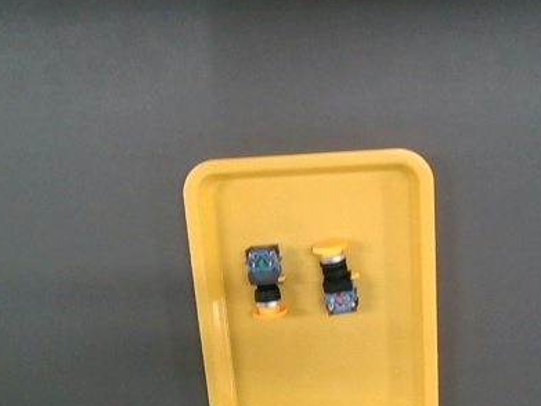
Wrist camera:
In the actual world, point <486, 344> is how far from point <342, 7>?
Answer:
0.401 metres
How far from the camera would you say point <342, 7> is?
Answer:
0.567 metres
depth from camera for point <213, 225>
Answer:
0.615 metres
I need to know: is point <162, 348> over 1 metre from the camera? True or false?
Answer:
False
